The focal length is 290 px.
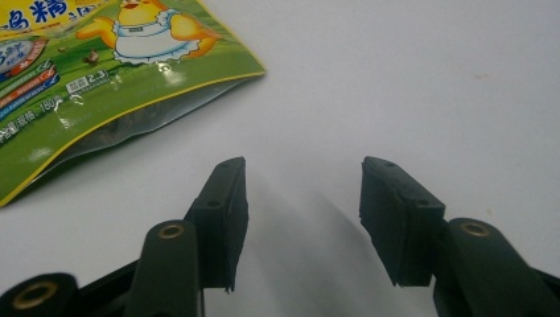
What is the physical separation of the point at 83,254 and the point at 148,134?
0.060m

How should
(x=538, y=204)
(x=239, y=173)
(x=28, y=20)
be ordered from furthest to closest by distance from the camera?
1. (x=28, y=20)
2. (x=538, y=204)
3. (x=239, y=173)

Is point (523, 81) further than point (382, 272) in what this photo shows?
Yes

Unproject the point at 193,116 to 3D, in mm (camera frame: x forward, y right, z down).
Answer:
(150, -45, -22)

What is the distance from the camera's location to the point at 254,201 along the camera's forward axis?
12.2 cm

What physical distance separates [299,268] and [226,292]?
0.090ft

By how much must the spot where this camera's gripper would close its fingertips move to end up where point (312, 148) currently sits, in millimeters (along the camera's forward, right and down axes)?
(24, 7, -11)

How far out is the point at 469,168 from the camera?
0.419ft

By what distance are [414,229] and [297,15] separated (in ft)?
0.576

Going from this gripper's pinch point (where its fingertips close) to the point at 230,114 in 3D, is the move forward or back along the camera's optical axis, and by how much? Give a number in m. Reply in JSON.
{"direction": "forward", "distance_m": 0.037}

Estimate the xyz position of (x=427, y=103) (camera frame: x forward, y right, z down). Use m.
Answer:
(0.150, 0.077, -0.029)

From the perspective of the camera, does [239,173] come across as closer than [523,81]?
Yes

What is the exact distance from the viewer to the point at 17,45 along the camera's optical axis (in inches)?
6.06

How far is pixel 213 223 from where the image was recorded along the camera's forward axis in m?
0.069

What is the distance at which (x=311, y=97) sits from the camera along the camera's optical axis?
0.507 ft

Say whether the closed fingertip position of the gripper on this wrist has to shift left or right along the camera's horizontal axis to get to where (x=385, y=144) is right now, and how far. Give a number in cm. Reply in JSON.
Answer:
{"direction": "right", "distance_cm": 4.1}

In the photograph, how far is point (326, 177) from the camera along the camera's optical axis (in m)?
0.127

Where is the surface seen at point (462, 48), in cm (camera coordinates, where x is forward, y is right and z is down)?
(17.3, 11.2, -6.7)

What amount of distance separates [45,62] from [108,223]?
0.298 ft

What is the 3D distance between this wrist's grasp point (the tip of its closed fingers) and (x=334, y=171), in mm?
23

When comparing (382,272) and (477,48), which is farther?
(477,48)

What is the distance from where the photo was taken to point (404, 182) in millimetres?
78

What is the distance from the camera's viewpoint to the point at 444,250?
0.064 m

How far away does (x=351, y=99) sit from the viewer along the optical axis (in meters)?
0.153

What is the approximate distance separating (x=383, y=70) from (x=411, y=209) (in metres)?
0.119

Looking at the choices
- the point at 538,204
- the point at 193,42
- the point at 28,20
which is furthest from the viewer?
the point at 28,20

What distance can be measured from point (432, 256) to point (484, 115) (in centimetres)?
11.0
